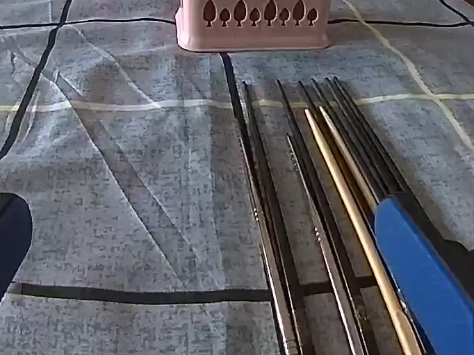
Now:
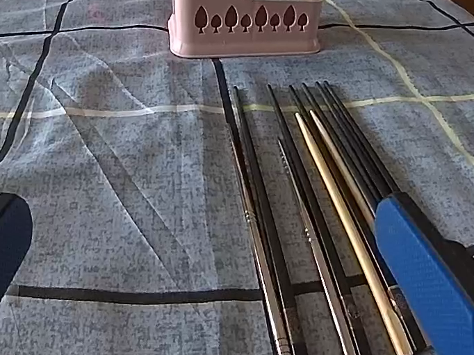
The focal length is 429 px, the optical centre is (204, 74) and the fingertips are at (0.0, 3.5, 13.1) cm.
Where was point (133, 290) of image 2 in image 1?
[139, 289]
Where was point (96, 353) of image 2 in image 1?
[100, 354]
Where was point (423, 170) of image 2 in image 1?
[433, 169]
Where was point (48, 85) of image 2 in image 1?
[54, 78]
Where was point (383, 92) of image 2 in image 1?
[393, 89]
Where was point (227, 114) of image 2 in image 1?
[236, 109]
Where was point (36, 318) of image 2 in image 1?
[39, 317]
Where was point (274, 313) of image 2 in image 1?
[282, 314]
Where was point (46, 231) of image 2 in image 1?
[51, 228]
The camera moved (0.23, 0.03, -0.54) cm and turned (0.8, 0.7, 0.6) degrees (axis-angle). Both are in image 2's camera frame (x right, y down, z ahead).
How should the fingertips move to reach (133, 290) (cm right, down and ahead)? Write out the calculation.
In image 1: (139, 289)
Lens distortion: too large to triangulate
Depth by eye ≈ 18.6 cm
Right of the camera ≈ -3.4 cm
Down from the camera ≈ 10.4 cm
From the fingertips = (right, down, depth) − fingertips = (-3.4, 10.4, 18.6) − (0.0, 3.5, 13.1) = (-3.4, 6.9, 5.5) cm
Between the fingers? no
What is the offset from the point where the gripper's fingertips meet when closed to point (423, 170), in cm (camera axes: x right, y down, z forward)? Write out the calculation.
In image 1: (433, 169)
Lens distortion: too large to triangulate
Depth by eye ≈ 26.1 cm
Right of the camera ≈ 15.0 cm
Down from the camera ≈ 6.6 cm
From the fingertips = (right, down, depth) − fingertips = (15.0, 6.6, 26.1) − (0.0, 3.5, 13.1) = (15.0, 3.1, 13.0) cm
Between the fingers? no
